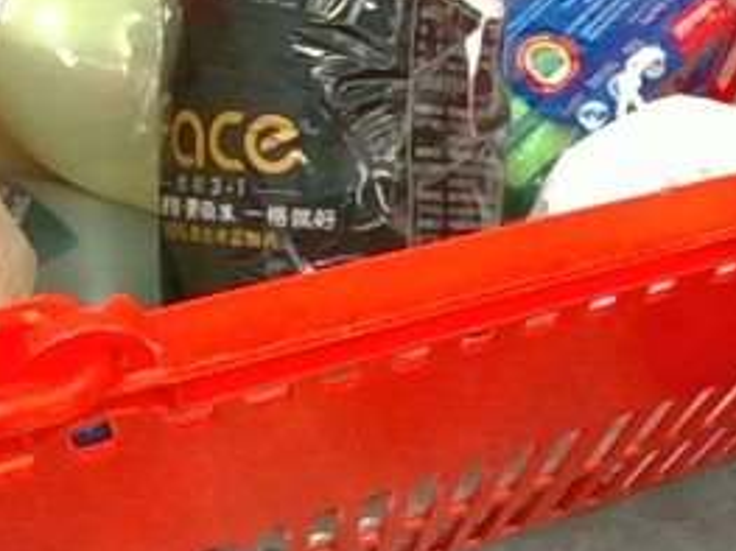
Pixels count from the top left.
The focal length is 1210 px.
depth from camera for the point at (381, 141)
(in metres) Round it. about 0.33m
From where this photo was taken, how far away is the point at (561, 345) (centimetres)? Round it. about 28cm
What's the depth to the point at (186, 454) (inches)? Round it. about 10in
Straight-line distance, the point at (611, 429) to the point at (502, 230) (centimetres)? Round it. about 15cm
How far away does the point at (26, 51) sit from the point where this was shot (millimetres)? about 411mm
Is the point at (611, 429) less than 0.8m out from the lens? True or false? true
